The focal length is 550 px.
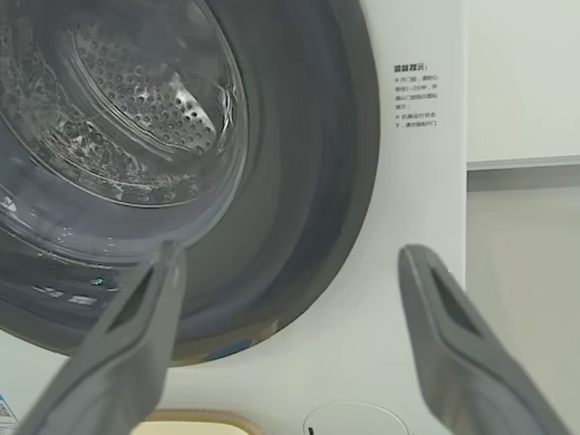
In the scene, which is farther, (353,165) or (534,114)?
(534,114)

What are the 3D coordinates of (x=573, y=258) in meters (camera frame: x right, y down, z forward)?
(0.430, 0.062, 0.857)

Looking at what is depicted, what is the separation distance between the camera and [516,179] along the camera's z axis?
1088mm

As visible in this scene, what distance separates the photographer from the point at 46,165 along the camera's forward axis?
0.48 metres

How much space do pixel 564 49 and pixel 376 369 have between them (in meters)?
0.67

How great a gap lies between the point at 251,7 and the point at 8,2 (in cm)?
20.3

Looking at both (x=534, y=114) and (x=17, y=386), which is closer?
(x=17, y=386)

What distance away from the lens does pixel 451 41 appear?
334 mm

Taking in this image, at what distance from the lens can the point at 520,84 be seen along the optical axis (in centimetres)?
92.1

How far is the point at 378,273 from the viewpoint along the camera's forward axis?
43.2 cm

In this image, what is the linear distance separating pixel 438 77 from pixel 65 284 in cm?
35.1

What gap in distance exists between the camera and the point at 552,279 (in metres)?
0.82

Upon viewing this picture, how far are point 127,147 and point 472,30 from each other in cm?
64.9

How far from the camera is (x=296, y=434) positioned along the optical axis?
0.55m

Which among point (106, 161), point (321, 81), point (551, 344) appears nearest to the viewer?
point (321, 81)

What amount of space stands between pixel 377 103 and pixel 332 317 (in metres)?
0.20

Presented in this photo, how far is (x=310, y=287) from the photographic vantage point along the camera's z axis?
0.41 m

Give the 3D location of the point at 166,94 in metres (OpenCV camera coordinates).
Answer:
(-0.094, -0.093, 0.411)

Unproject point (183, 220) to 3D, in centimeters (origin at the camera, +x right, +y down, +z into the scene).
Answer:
(-9.1, 0.2, 45.9)

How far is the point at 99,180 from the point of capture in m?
0.47

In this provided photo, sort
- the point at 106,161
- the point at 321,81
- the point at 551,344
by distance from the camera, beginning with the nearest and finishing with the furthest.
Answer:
the point at 321,81 → the point at 106,161 → the point at 551,344

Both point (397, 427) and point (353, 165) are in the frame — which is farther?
point (397, 427)

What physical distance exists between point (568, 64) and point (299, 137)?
722mm
